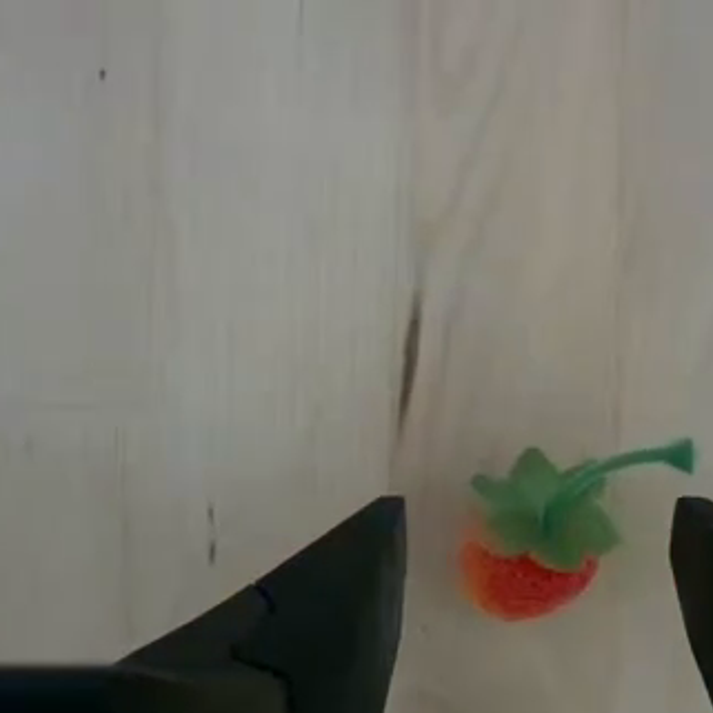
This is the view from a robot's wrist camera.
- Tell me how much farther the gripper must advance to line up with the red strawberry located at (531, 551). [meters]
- The red strawberry located at (531, 551) is 0.026 meters ahead.
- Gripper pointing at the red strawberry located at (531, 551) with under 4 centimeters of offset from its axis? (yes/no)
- yes
